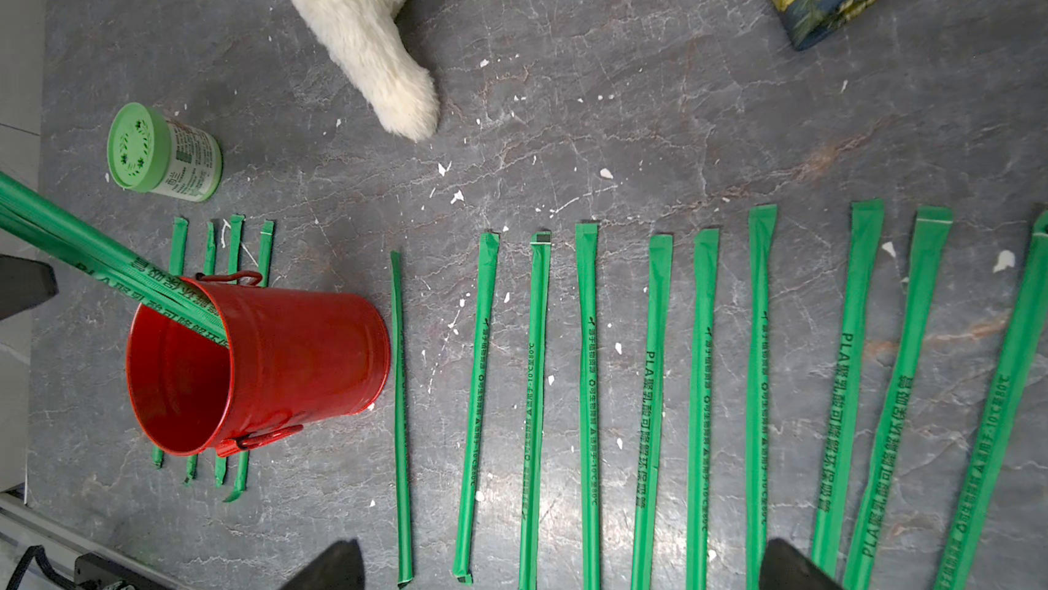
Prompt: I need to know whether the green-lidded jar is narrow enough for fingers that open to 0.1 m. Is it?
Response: yes

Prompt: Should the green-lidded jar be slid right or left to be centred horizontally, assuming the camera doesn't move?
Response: right

